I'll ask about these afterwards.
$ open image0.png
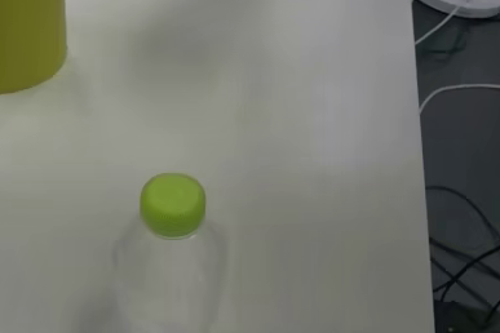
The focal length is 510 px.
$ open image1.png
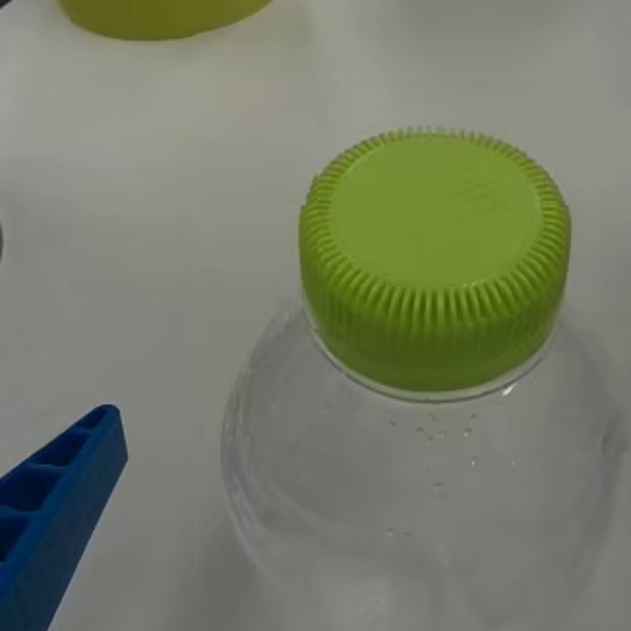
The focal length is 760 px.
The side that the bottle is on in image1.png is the right.
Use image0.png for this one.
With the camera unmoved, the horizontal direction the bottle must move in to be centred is right.
